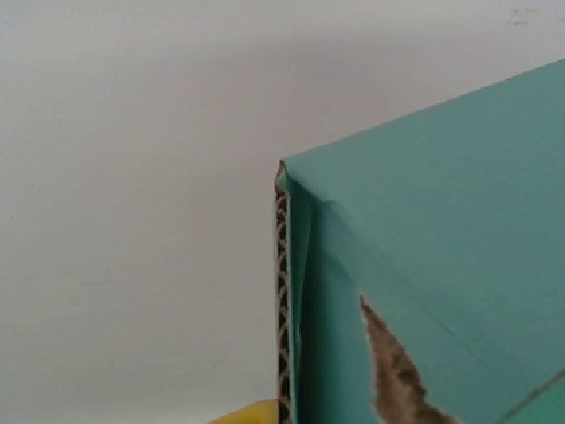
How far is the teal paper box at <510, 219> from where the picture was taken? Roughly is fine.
81 mm
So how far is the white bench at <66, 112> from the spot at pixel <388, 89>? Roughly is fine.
167 mm
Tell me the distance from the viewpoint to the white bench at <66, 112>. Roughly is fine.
244 mm
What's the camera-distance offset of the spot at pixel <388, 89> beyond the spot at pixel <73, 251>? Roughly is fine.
78 mm
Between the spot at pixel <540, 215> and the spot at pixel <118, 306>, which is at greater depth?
the spot at pixel <118, 306>
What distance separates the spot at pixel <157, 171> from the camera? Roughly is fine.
241 mm
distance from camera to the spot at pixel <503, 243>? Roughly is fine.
77 mm
